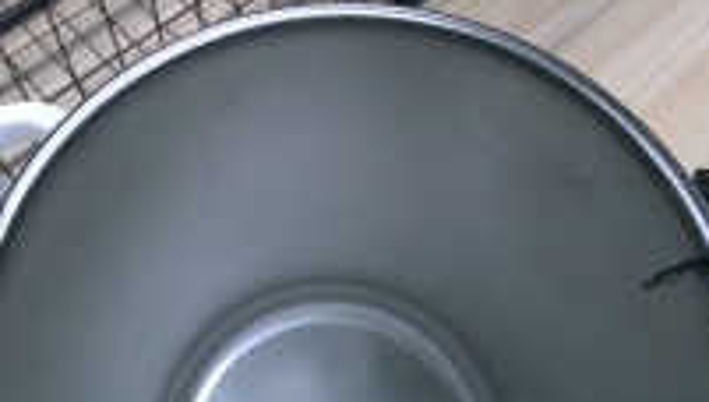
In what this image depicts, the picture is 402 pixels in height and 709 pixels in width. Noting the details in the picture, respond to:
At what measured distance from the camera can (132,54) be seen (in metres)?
0.280

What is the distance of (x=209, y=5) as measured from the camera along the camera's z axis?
289 mm

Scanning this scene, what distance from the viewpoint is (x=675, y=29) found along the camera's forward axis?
301mm

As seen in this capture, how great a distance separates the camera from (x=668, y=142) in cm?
27.6

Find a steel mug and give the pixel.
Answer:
[361, 322]
